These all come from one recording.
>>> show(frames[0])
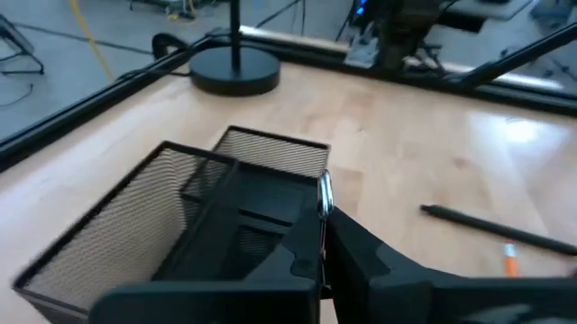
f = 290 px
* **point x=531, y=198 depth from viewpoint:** 32 centimetres
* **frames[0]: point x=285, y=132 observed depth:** 38 centimetres
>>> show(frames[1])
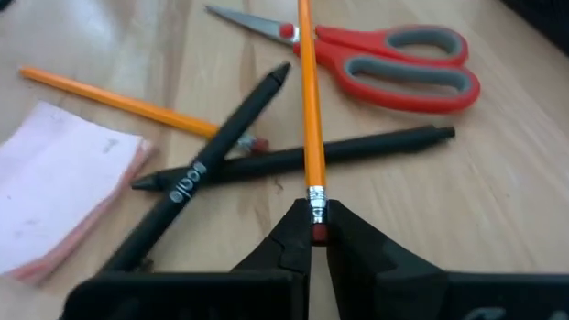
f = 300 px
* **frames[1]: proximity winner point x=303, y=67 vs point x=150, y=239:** Point x=150, y=239
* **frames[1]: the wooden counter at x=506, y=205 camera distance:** 12 centimetres
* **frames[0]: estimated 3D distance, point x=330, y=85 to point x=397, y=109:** 12 centimetres
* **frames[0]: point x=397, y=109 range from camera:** 45 centimetres
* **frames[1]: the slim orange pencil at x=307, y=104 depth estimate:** 13 centimetres
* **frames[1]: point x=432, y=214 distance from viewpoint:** 12 centimetres
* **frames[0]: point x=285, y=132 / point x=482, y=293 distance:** 35 centimetres
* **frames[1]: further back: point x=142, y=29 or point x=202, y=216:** Point x=142, y=29
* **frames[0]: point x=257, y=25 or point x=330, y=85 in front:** Point x=330, y=85
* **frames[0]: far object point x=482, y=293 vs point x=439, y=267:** Point x=439, y=267
